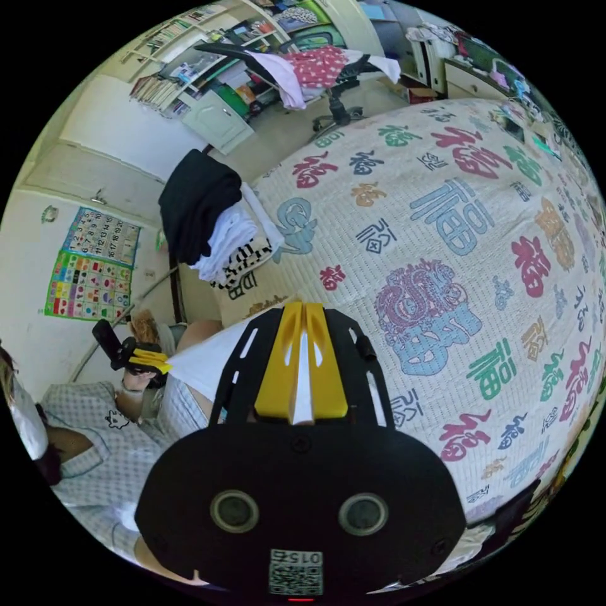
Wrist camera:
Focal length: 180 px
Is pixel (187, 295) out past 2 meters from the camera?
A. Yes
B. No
B. No
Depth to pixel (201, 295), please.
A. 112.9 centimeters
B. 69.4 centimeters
A. 112.9 centimeters
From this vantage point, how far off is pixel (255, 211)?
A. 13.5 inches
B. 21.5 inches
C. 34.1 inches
A. 13.5 inches
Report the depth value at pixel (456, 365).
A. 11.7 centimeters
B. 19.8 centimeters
B. 19.8 centimeters
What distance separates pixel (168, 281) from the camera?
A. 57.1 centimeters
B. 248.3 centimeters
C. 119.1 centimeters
C. 119.1 centimeters
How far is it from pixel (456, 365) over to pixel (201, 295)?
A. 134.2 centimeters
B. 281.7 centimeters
A. 134.2 centimeters
